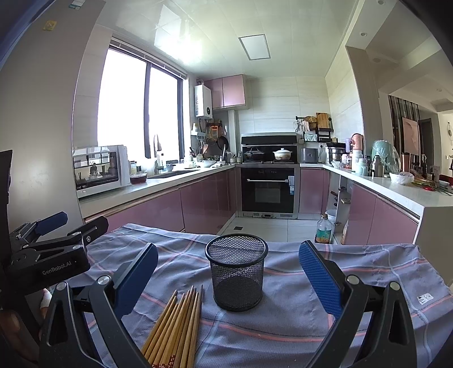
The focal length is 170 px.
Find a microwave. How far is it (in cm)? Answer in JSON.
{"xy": [101, 169], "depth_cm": 74.5}
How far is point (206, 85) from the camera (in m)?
2.560
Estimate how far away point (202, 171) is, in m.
1.569
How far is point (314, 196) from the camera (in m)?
2.200
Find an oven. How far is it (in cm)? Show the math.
Position in the image: (269, 187)
Endpoints: (240, 189), (298, 191)
Span in pixels = √((298 − 240)² + (191 − 189)²) = 58 px
Physical span ≈ 82.2 cm
Depth = focal length × physical span / span in pixels = 170 × 82.2 / 58 = 240.9 cm
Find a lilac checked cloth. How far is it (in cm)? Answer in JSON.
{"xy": [283, 330], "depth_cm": 17.7}
